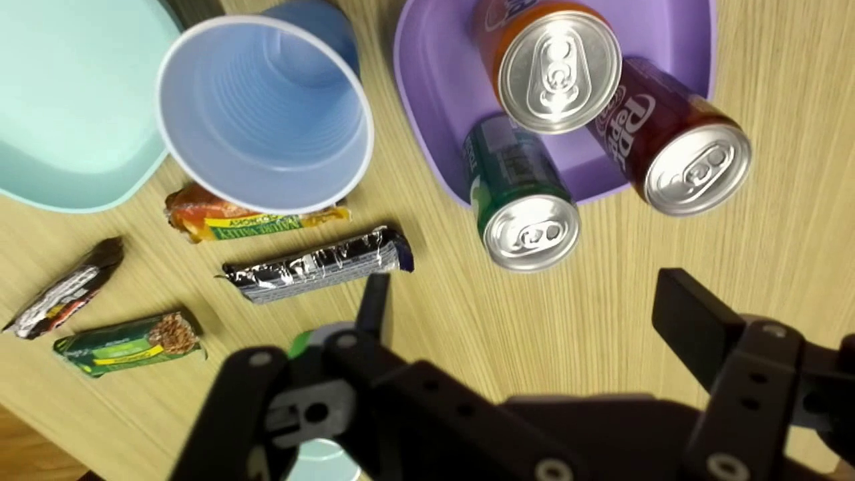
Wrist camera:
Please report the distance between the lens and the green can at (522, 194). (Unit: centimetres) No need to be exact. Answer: 25cm.
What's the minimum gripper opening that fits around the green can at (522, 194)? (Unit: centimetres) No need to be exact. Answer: 5cm.
